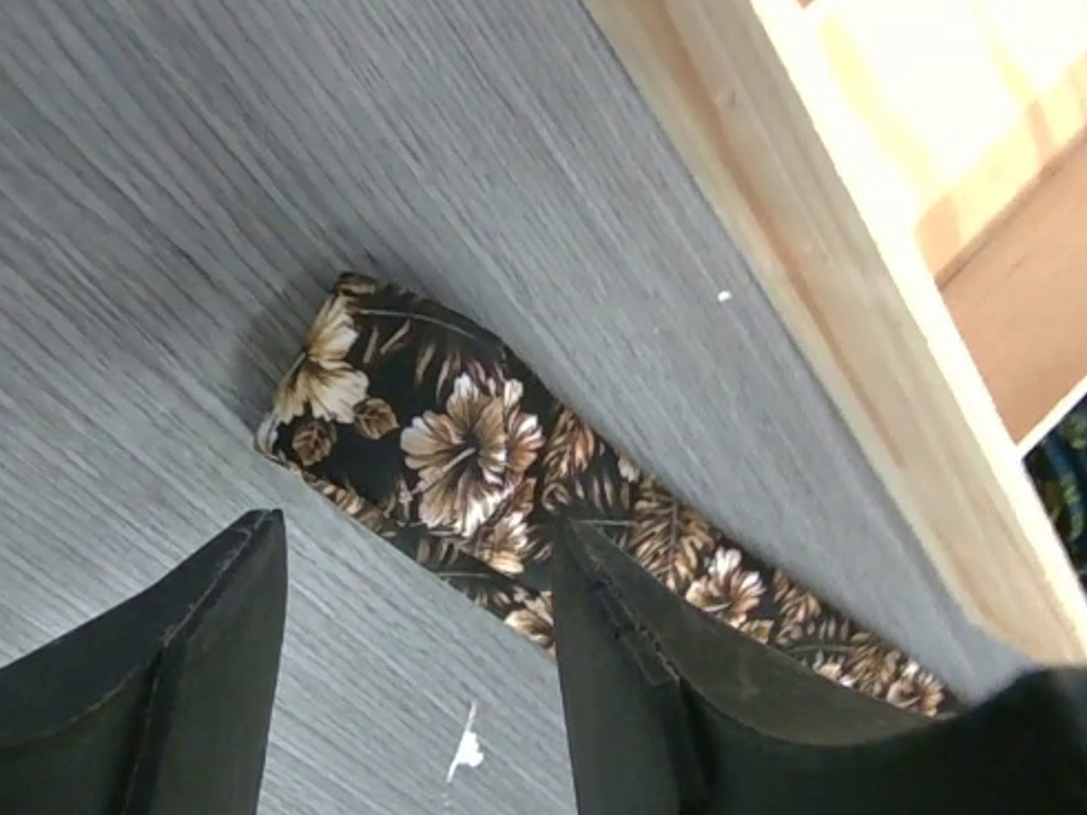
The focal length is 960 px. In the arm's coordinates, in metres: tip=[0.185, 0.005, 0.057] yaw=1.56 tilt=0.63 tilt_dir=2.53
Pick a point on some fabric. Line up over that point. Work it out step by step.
Fabric: pixel (415, 424)
Spot straight below the gripper: (360, 469)
Offset right in the image ≈ 0.011 m
Offset up in the image ≈ 0.007 m
Image right, in the arm's axes = (cos(yaw), sin(yaw)) = (cos(1.56), sin(1.56)) = (0.011, 1.000)
Image up, in the arm's axes = (-sin(yaw), cos(yaw)) = (-1.000, 0.011)
Move = offset right × image right + offset up × image up = 0.011 × (0.011, 1.000) + 0.007 × (-1.000, 0.011) = (-0.007, 0.011) m
New position = tip + move = (0.185, 0.005) + (-0.007, 0.011) = (0.178, 0.016) m
Distance to move = √((-0.007)² + 0.011²) = 0.013 m
Lined up before the move (within 0.02 m)? 0.013 < 0.02, so yes
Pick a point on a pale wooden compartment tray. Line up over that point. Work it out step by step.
Pale wooden compartment tray: pixel (1001, 83)
Spot straight below the gripper: (360, 469)
Offset right in the image ≈ 0.161 m
Offset up in the image ≈ 0.063 m
Image right, in the arm's axes = (cos(yaw), sin(yaw)) = (cos(1.56), sin(1.56)) = (0.011, 1.000)
Image up, in the arm's axes = (-sin(yaw), cos(yaw)) = (-1.000, 0.011)
Move = offset right × image right + offset up × image up = 0.161 × (0.011, 1.000) + 0.063 × (-1.000, 0.011) = (-0.061, 0.162) m
New position = tip + move = (0.185, 0.005) + (-0.061, 0.162) = (0.124, 0.167) m
Distance to move = √((-0.061)² + 0.162²) = 0.173 m
Lined up before the move (within 0.02 m)? 0.173 ≥ 0.02, so no
